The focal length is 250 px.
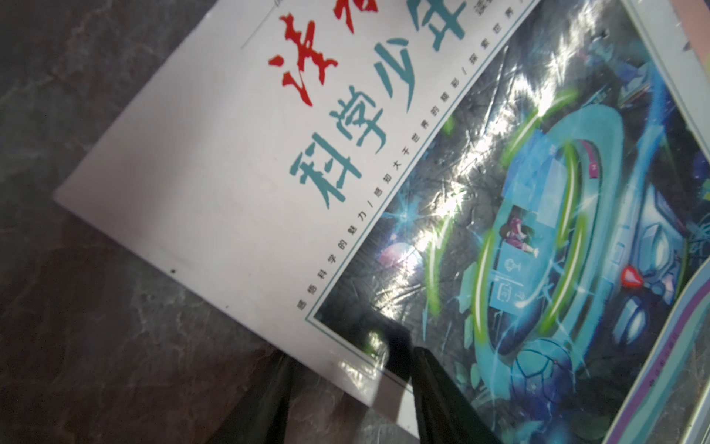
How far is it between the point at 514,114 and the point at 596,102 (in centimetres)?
4.4

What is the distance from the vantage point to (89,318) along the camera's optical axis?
84 mm

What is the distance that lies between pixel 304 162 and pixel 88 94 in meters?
0.071

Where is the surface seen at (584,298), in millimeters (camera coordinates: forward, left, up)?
(120, -112, -35)

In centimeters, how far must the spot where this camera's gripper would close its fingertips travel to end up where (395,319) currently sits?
2.3

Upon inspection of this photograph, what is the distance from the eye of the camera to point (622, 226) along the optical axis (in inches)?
4.77

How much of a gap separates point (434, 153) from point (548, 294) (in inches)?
3.28

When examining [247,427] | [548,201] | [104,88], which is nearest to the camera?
[247,427]

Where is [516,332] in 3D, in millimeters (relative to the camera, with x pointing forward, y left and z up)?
(114, -75, -48)

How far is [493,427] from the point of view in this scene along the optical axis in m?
0.115

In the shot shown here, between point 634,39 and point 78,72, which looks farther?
point 634,39

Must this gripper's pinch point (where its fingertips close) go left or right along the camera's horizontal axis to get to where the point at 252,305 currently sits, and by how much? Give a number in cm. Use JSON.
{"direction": "left", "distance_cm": 3.8}

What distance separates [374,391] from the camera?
0.105 metres

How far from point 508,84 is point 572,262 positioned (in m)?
0.083

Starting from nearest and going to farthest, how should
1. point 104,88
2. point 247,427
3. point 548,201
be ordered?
point 247,427, point 104,88, point 548,201

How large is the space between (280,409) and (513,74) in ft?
0.492

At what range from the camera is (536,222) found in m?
0.112

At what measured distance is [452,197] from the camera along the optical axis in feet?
0.341

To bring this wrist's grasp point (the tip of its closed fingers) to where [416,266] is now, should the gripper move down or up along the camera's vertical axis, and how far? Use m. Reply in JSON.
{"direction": "up", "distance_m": 0.032}

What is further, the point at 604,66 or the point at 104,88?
the point at 604,66

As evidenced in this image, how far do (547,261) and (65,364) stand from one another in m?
0.191

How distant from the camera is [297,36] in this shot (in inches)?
3.50

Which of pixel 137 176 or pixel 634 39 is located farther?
pixel 634 39

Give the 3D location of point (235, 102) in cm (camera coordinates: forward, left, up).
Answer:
(8.7, 4.1, 3.8)

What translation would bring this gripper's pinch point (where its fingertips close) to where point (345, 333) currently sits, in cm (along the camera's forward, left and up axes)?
(0.5, 0.3, 0.8)

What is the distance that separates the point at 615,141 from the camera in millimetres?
118

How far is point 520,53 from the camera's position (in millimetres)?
106
